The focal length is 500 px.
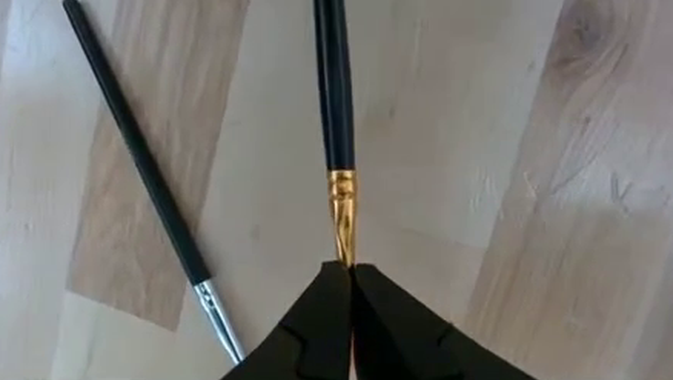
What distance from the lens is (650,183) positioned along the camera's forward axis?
135mm

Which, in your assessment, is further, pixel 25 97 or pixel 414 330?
pixel 25 97

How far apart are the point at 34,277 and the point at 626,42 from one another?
0.669ft

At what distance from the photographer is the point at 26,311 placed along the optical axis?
0.584 ft

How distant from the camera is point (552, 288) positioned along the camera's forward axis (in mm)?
141

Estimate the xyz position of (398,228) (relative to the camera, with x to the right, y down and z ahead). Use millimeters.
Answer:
(18, 11, 148)

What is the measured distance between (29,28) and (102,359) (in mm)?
121

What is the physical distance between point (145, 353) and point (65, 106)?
91 millimetres

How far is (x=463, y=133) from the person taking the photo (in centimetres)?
14.3

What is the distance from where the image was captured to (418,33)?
0.473 ft

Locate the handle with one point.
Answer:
[331,59]

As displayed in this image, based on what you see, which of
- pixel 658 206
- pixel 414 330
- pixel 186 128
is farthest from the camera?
pixel 186 128

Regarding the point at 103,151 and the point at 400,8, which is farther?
the point at 103,151

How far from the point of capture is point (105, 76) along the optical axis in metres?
0.16

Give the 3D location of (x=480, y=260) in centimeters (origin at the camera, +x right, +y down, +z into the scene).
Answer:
(4.1, 2.0, 14.4)

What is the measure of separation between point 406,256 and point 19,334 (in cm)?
14.8

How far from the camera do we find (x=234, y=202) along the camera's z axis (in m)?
0.16

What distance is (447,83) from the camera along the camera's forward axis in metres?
0.14
